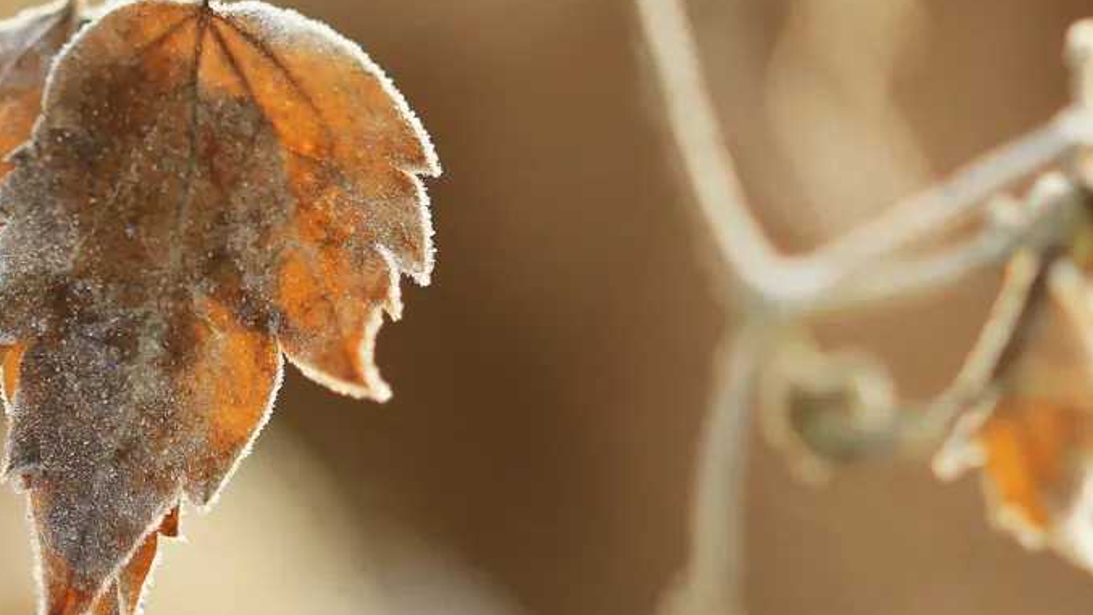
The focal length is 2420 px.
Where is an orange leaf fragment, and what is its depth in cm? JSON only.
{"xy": [184, 278], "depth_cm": 11.4}
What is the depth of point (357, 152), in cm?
11.5
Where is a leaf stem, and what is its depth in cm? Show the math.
Position in the image: (727, 465)
Edge pixels: (709, 601), (746, 322)
Span in the image = sqrt((746 - 709)^2 + (601 - 322)^2) = 281 px
Actual span: about 1.9 cm
Depth = focal length * actual span / span in the image = 2420 * 1.9 / 281 = 16.4 cm
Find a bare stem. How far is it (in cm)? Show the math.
Position in the image: (919, 226)
Edge pixels: (791, 310), (1080, 118)
Span in the image = sqrt((1080 - 791)^2 + (310 - 118)^2) = 347 px
Actual span: about 2.2 cm
Depth = focal length * actual span / span in the image = 2420 * 2.2 / 347 = 15.3 cm
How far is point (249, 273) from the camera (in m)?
0.12
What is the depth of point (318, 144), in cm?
11.5
